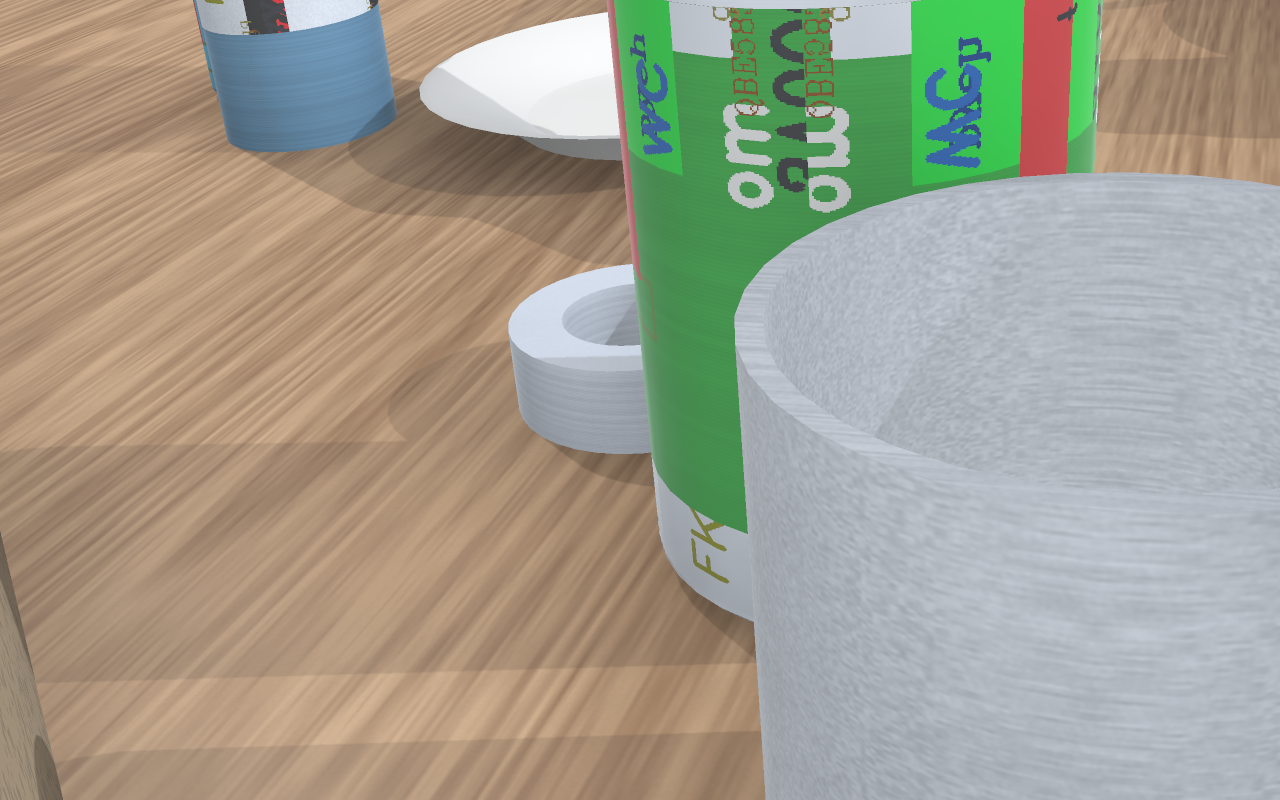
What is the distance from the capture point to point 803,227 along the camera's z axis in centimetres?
21.3

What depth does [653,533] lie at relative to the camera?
285mm

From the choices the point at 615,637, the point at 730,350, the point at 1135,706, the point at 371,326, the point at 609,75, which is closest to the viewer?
the point at 1135,706

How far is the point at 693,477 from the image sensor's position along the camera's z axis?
0.25 metres

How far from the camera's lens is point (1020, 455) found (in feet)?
0.67

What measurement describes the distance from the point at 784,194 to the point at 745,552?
63 mm

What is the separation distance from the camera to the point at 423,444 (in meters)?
0.32

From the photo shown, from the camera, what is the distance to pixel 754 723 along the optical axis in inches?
9.23

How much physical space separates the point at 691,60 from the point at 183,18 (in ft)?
1.86

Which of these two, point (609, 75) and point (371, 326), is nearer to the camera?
point (371, 326)

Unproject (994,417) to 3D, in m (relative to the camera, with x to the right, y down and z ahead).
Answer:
(0.047, 0.002, 0.201)

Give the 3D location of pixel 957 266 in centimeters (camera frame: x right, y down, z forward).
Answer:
(4.0, -1.7, 19.0)

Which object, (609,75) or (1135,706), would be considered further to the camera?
(609,75)

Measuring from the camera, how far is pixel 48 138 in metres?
0.56

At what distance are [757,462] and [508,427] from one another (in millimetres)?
179

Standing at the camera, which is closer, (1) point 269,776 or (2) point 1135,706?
(2) point 1135,706

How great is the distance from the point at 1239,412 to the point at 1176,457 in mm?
11

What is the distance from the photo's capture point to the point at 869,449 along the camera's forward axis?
133 millimetres

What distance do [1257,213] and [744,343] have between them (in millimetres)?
69

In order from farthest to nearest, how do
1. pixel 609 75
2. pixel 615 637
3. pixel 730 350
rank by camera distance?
pixel 609 75
pixel 615 637
pixel 730 350

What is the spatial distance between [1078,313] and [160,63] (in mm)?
532

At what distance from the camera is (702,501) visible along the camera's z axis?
248 mm

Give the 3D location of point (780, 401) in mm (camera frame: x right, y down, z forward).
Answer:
(13, 0, 143)
